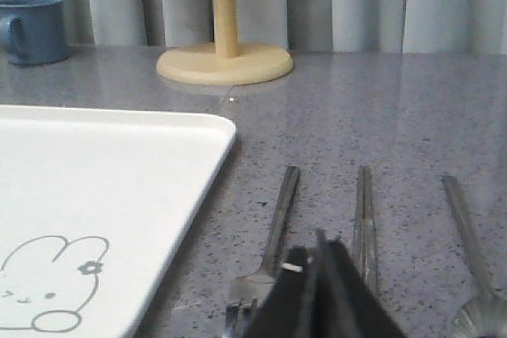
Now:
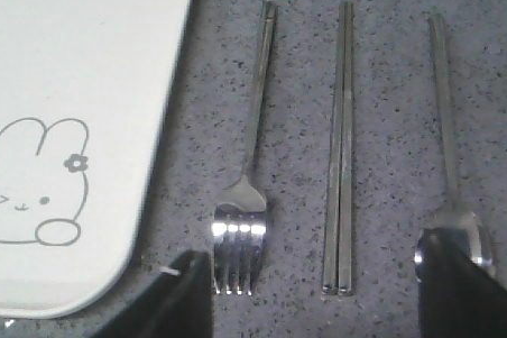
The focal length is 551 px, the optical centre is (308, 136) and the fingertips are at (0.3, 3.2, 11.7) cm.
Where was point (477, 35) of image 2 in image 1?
[490, 190]
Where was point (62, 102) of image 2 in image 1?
[88, 225]
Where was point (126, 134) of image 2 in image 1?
[145, 248]
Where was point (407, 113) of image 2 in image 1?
[430, 240]
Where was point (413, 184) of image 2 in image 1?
[443, 294]
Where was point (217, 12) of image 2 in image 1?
[245, 173]
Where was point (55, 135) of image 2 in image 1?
[75, 247]
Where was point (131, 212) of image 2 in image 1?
[138, 304]
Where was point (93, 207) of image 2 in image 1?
[99, 301]
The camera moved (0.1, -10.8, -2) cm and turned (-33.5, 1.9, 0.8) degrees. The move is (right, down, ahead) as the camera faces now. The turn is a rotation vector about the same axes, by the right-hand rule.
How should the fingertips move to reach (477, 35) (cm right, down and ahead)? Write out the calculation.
Match in image 1: (490, 190)
Lens distortion: small
Without the rotation = (490, 190) rotated by (33.5, -1.9, -0.8) degrees = (489, -157)
Disparity in y = -157 - 35 = -192 px
Pixels from centre = -157 - 136 = -293 px
Depth = (focal length * move down - pixels from centre * move ahead) / disparity = (551 * (-10.8) - (-293) * (-2)) / (-192) = (-5950.8 - 586) / (-192) = -6536.8 / (-192) = 34.0 cm
Right of the camera = (x - centre x) * depth / focal length = (477 - 308) * 34.0 / 551 = 10.4 cm
Down from the camera = (y - centre y) * depth / focal length = (35 - 136) * 34.0 / 551 = -6.2 cm
Offset = (right, down, depth) - fingertips = (10.4, -6.2, 34.0) - (0.3, 3.2, 11.7) = (10.1, -9.4, 22.3) cm
Between the fingers? no
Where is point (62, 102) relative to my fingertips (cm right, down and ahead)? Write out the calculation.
Match in image 1: (88, 225)
Lens distortion: small
Without the rotation = (88, 225) rotated by (33.5, -1.9, -0.8) degrees = (46, -111)
Disparity in y = -111 - 102 = -213 px
Pixels from centre = -111 - 136 = -247 px
Depth = (focal length * move down - pixels from centre * move ahead) / disparity = (551 * (-10.8) - (-247) * (-2)) / (-213) = (-5950.8 - 494) / (-213) = -6444.8 / (-213) = 30.3 cm
Right of the camera = (x - centre x) * depth / focal length = (62 - 308) * 30.3 / 551 = -13.5 cm
Down from the camera = (y - centre y) * depth / focal length = (102 - 136) * 30.3 / 551 = -1.9 cm
Offset = (right, down, depth) - fingertips = (-13.5, -1.9, 30.3) - (0.3, 3.2, 11.7) = (-13.8, -5.1, 18.6) cm
Between the fingers? no
